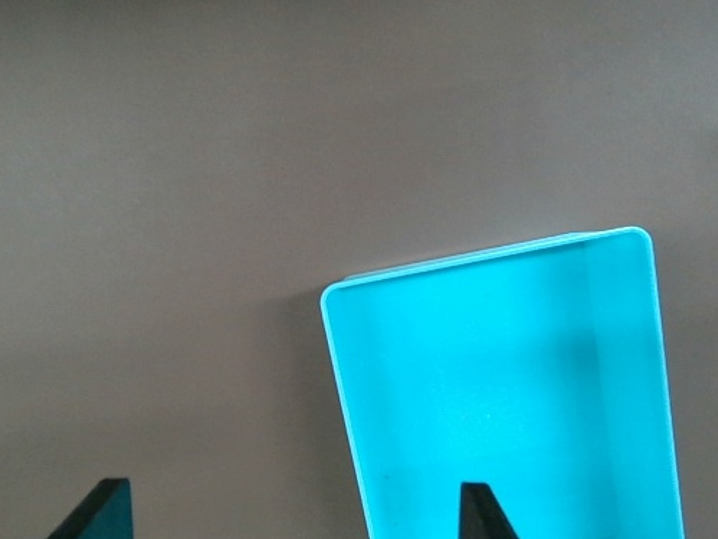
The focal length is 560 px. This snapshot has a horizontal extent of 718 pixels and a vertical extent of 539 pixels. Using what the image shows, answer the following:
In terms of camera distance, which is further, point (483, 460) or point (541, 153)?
point (483, 460)

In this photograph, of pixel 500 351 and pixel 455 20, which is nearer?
pixel 455 20

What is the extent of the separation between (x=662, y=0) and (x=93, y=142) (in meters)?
0.50

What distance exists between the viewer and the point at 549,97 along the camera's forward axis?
19.32 inches

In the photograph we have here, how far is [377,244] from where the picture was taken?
505 millimetres

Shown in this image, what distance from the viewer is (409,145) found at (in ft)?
1.63

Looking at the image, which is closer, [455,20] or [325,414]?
[455,20]

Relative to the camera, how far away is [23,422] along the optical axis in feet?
1.73

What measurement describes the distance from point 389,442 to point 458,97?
0.32m

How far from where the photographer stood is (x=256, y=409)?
524mm

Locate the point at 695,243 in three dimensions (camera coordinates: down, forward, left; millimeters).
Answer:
(-23, 504, -298)

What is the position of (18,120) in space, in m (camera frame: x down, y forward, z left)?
(-0.134, 0.494, 0.307)

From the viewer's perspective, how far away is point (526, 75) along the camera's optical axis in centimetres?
48.9

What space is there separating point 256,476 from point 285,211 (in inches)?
10.09

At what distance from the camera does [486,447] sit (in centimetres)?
52.7

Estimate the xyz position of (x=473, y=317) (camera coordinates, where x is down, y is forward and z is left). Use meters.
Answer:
(0.044, 0.513, -0.104)

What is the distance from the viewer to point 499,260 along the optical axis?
0.51 meters

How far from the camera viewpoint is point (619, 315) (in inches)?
18.48

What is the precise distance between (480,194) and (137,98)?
0.31 m

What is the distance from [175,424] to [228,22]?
0.37m

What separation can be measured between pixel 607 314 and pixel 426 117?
231mm
